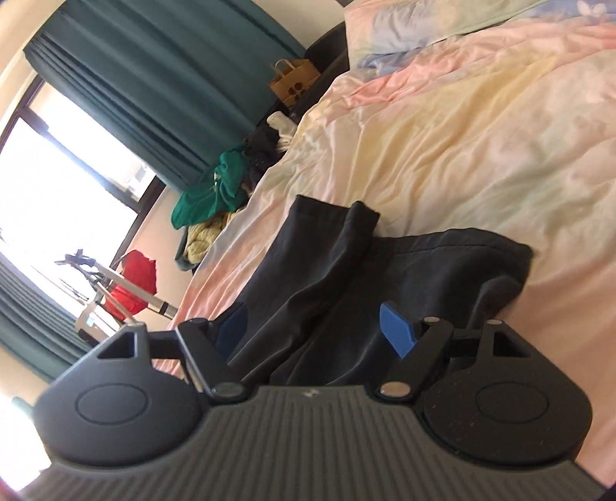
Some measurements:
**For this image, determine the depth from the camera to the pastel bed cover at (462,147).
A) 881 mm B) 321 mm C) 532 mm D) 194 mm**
B)

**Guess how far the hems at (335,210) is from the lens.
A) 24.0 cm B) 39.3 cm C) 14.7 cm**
B)

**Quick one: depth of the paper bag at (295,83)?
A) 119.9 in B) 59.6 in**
B)

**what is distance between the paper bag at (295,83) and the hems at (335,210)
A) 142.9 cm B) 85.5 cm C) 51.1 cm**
A)

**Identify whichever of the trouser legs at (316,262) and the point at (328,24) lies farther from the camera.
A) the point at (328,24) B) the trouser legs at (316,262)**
A)

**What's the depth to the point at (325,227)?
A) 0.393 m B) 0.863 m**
A)

